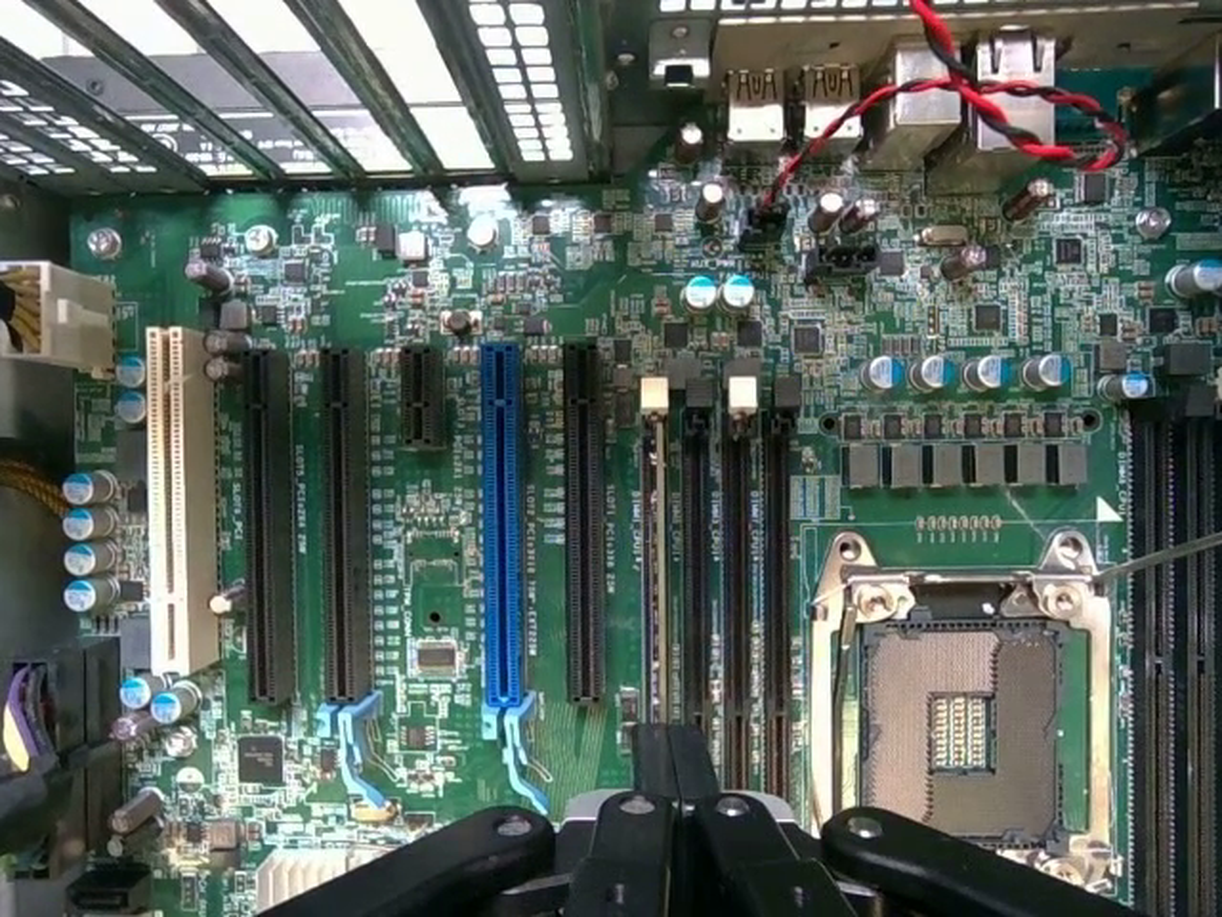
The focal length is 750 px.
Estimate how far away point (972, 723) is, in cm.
19.1
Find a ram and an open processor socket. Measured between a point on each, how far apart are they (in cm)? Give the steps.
Ram: pixel (663, 575), depth ≈ 19.0 cm
Open processor socket: pixel (965, 717), depth ≈ 19.1 cm
Offset across the image ≈ 8.6 cm
Depth offset = 19.1 - 19.0 = 0.1 cm
Distance = √(offset across the image² + depth offset²) = √(8.6² + 0.1²) = 8.6 cm
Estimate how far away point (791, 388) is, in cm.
17.6
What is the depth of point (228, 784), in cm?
19.7
